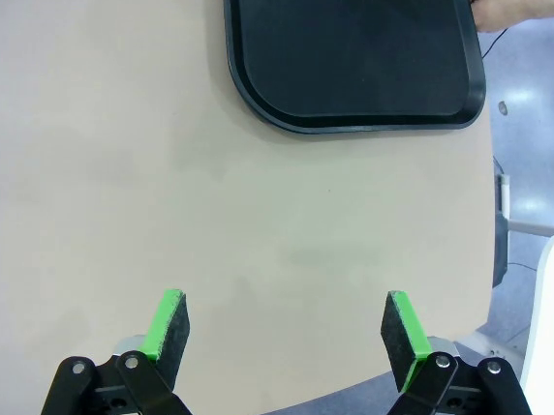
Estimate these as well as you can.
What's the depth of the surface at (101, 172) in this frame? Report lengths in centimetres. Format: JSON -> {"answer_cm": 22.9}
What's the depth of the surface at (445, 219) in this frame? Report lengths in centimetres. Format: JSON -> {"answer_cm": 32.5}
What's the depth of the surface at (3, 312) in this frame? Report lengths in centimetres. Format: JSON -> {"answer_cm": 20.9}
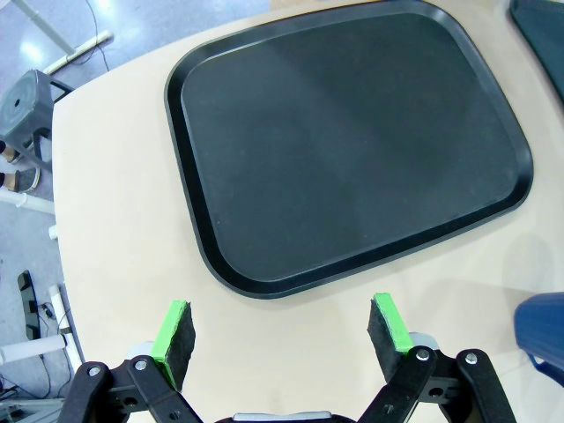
What's the depth of the surface at (91, 252) in this frame? Report lengths in centimetres. Format: JSON -> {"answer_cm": 28.5}
What's the depth of the surface at (165, 19) in this frame? Report lengths in centimetres. Format: JSON -> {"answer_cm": 134.7}
What's the depth of the surface at (174, 351) in this frame? Report lengths in centimetres. Format: JSON -> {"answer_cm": 10.6}
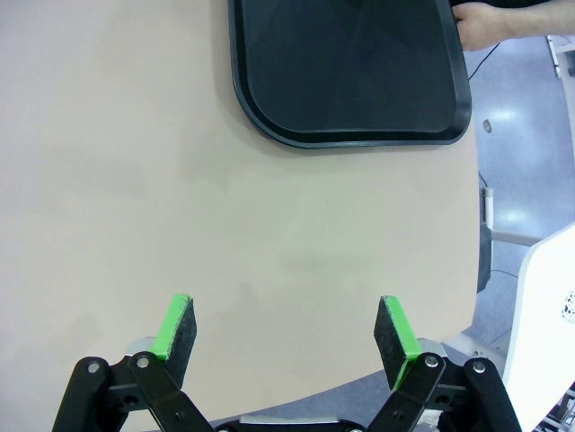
What's the depth of the surface at (535, 366) in this frame? Report lengths in centimetres. Format: JSON -> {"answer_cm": 50.9}
What's the depth of the surface at (463, 391) in this frame? Report lengths in centimetres. Format: JSON -> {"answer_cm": 7.9}
What's the depth of the surface at (229, 37) in this frame? Report lengths in centimetres. Format: JSON -> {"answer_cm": 23.3}
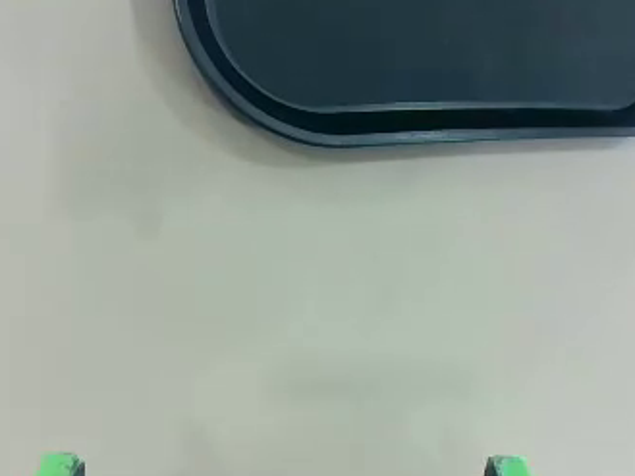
What's the depth of the surface at (605, 290) in this frame? Report lengths in centimetres. Format: JSON -> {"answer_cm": 33.2}
What's the depth of the surface at (603, 72) in this frame? Report lengths in centimetres. Format: JSON -> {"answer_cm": 32.2}
What's the depth of the surface at (441, 18) in this frame? Report lengths in centimetres. Format: JSON -> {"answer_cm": 28.7}
